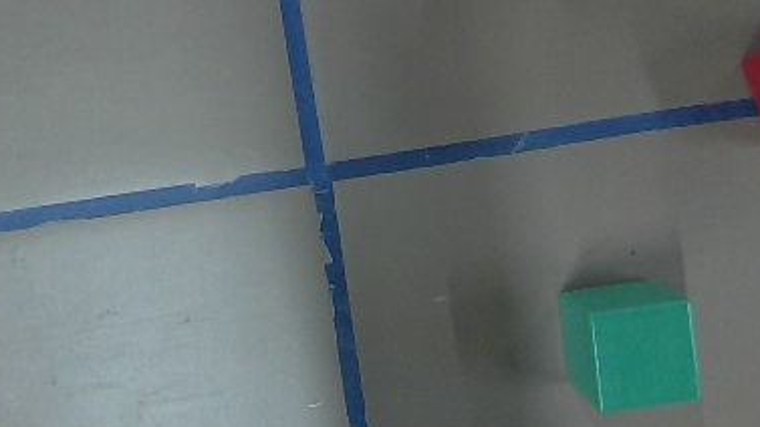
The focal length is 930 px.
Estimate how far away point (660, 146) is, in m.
0.479
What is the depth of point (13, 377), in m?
0.482
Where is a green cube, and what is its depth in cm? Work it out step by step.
Pixel: (629, 333)
Edge pixels: (567, 354), (693, 337)
Size in pixels = sqrt((693 - 567)^2 + (354 - 337)^2) = 127 px
True size ≈ 6.1 cm
Distance = focal length * true size / size in pixels = 930 * 6.1 / 127 = 44.7 cm
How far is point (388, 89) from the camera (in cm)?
47.1
